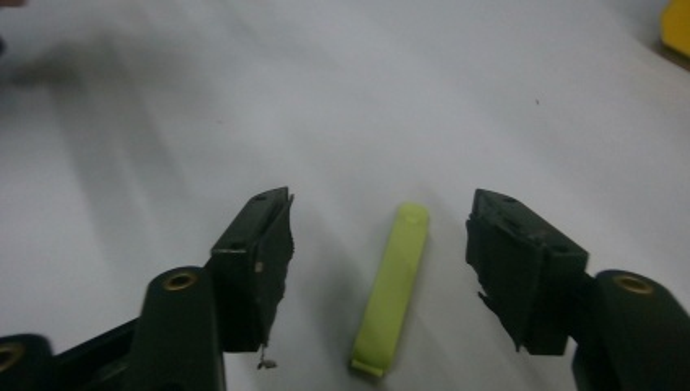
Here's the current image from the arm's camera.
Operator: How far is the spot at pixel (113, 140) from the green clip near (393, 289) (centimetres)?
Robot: About 14.9 centimetres, straight-line.
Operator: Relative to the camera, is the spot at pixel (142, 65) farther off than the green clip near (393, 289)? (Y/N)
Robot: Y
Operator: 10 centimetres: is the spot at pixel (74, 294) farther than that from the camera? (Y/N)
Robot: Y
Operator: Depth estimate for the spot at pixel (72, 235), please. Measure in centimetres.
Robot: Somewhere near 14.4 centimetres.
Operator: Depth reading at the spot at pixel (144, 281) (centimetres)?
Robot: I'd estimate 13.5 centimetres.
